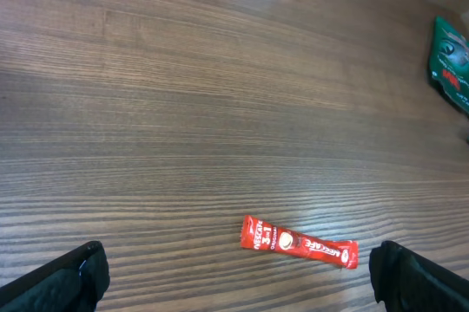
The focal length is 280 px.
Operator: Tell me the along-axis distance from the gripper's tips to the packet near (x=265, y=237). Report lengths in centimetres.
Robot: 15.6 centimetres
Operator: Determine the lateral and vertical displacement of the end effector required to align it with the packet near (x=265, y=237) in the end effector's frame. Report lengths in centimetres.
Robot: right: 2.2 centimetres, then down: 13.2 centimetres
